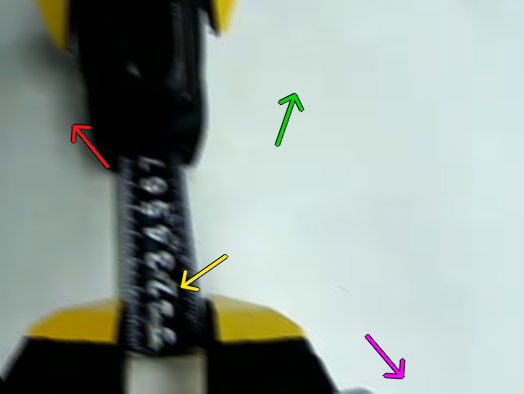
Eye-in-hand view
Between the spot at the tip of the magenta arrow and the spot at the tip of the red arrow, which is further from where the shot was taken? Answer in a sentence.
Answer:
Between the spot at the tip of the magenta arrow and the spot at the tip of the red arrow, the one that lies farther from the camera is the spot at the tip of the red arrow.
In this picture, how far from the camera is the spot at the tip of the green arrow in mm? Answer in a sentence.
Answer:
Along the camera's viewing axis, the spot at the tip of the green arrow is 192 millimetres out.
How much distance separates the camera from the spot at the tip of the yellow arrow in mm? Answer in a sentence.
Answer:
The image puts the spot at the tip of the yellow arrow at a depth of 131 millimetres.
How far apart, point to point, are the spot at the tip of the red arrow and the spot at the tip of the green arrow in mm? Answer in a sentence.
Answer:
The spot at the tip of the red arrow and the spot at the tip of the green arrow are 105 millimetres apart.
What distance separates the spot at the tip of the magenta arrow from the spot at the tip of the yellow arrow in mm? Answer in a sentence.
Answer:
The spot at the tip of the yellow arrow lies at a distance from the spot at the tip of the magenta arrow of about 89 millimetres.
